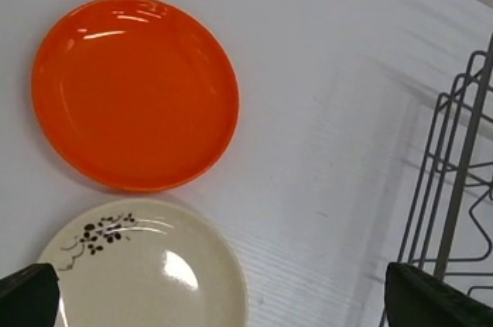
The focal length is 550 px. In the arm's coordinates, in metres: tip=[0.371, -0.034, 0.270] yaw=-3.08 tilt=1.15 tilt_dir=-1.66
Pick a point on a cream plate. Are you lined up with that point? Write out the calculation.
Cream plate: at (151, 323)
Spot straight below the gripper: (112, 319)
Gap right in the image ~ 0.027 m
Gap up in the image ~ -0.003 m
Image right, in the arm's axes = (cos(yaw), sin(yaw)) = (cos(-3.08), sin(-3.08)) = (-0.998, -0.062)
Image up, in the arm's axes = (-sin(yaw), cos(yaw)) = (0.062, -0.998)
Move = gap right * image right + gap up * image up = 0.027 * (-0.998, -0.062) + (-0.003) * (0.062, -0.998) = (-0.027, 0.001) m
Target = tip + move = (0.371, -0.034) + (-0.027, 0.001) = (0.344, -0.033) m
Length of the move = sqrt((-0.027)**2 + 0.001**2) = 0.027 m
Lined up (within 0.02 m)? 0.027 >= 0.02, so no
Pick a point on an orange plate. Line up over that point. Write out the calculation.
Orange plate: at (132, 83)
Spot straight below the gripper: (112, 319)
Gap right in the image ~ 0.005 m
Gap up in the image ~ 0.174 m
Image right, in the arm's axes = (cos(yaw), sin(yaw)) = (cos(-3.08), sin(-3.08)) = (-0.998, -0.062)
Image up, in the arm's axes = (-sin(yaw), cos(yaw)) = (0.062, -0.998)
Move = gap right * image right + gap up * image up = 0.005 * (-0.998, -0.062) + 0.174 * (0.062, -0.998) = (0.006, -0.174) m
Target = tip + move = (0.371, -0.034) + (0.006, -0.174) = (0.377, -0.208) m
Length of the move = sqrt(0.006**2 + (-0.174)**2) = 0.174 m
Lined up before the move (within 0.02 m)? 0.174 >= 0.02, so no
